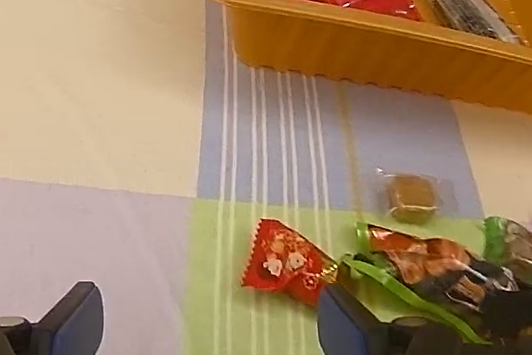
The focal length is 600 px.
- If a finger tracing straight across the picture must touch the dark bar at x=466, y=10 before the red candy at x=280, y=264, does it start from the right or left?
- Right.
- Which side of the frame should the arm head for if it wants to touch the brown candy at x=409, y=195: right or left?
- Right.
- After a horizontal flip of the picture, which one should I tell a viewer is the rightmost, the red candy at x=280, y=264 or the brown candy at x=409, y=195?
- The red candy.
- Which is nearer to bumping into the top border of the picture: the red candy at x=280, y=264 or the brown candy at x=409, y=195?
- The brown candy.
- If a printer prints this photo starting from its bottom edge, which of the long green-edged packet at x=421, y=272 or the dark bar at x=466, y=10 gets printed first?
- The long green-edged packet.
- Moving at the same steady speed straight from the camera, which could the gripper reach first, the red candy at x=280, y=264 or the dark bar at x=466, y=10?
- The red candy.
